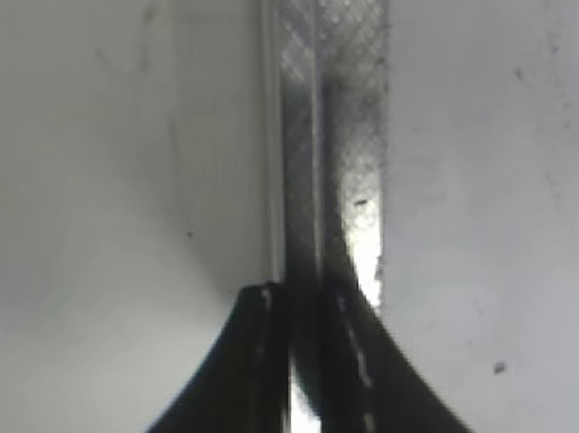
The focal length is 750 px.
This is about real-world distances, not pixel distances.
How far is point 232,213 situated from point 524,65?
2.08 inches

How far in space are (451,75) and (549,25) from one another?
17 mm

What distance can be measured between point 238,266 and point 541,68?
0.059 metres

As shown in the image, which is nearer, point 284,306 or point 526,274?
point 284,306

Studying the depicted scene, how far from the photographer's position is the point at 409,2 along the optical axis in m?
0.113

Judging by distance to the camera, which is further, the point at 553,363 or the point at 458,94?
the point at 553,363

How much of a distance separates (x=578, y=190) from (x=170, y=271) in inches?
2.77

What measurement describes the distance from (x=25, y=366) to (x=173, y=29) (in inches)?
2.47

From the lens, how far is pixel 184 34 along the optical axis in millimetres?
112

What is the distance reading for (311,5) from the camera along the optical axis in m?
0.111

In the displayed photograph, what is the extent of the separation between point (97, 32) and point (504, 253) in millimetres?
77

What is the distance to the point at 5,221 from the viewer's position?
0.393 ft

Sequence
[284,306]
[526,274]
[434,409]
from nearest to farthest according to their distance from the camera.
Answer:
[434,409]
[284,306]
[526,274]

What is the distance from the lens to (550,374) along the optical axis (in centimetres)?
14.4

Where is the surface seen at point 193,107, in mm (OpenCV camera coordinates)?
(-15, -17, 117)

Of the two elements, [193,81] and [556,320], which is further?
[556,320]

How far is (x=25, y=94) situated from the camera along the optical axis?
11.2 cm

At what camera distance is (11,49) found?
109 millimetres

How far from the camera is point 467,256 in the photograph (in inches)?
5.20

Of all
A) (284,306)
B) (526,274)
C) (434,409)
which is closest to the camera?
(434,409)

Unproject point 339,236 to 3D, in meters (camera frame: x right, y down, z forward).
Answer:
(0.008, 0.003, 0.124)

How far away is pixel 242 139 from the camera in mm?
120

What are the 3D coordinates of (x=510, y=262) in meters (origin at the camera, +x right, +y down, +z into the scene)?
(0.039, 0.008, 0.134)
